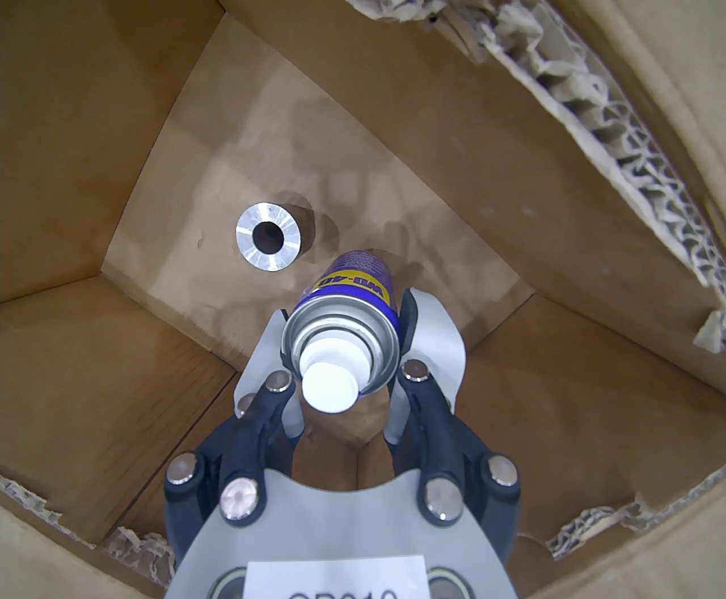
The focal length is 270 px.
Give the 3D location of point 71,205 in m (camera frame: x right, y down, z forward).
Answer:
(-0.175, -0.057, 0.159)

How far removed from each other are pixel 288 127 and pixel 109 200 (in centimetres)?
13.6

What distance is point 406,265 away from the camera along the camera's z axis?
21.1 cm

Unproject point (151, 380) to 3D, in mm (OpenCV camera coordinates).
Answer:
(-143, 58, 189)

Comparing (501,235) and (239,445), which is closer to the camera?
(239,445)

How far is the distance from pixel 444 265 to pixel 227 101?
0.628 ft

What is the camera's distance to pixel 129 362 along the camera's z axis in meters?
0.188

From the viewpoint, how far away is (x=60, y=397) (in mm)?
144

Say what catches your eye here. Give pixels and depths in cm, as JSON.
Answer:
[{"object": "blue spray can", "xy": [343, 313], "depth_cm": 9.5}, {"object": "box floor", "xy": [239, 141], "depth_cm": 18.6}]

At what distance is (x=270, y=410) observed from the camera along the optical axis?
0.079m

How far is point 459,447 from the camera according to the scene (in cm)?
6.8

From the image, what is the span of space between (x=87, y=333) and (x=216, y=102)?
7.12 inches

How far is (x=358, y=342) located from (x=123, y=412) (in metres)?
0.169

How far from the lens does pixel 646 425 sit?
0.107 metres

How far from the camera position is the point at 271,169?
19.1 centimetres

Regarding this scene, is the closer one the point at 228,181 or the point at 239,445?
the point at 239,445

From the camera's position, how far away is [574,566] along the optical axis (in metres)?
0.097

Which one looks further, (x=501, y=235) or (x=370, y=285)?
(x=501, y=235)
